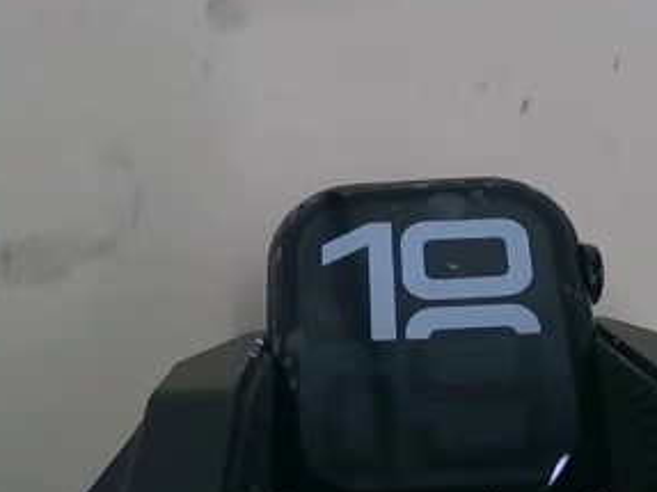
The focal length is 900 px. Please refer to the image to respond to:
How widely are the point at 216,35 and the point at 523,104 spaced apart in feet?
0.15

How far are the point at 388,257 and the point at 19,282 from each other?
0.163 feet

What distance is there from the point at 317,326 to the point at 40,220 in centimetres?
4.7

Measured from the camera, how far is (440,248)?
0.10 meters

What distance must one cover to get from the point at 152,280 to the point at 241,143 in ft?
0.08

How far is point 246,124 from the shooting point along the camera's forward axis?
127mm

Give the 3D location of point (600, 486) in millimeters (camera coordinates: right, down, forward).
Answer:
(27, 23, 88)

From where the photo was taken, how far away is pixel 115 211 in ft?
0.39

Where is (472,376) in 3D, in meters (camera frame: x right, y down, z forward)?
(0.014, 0.013, 0.089)

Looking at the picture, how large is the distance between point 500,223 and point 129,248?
4.9cm

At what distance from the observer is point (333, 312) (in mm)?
93

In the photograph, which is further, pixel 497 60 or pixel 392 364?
pixel 497 60

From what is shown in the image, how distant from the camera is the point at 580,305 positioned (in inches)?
3.65

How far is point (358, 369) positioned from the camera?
90mm

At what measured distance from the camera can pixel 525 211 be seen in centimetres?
9.7

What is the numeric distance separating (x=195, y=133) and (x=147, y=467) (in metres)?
0.07

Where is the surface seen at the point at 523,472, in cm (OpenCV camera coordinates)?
(1.8, 2.1, 8.4)

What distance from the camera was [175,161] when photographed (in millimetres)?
124

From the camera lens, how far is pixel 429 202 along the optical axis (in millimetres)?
98
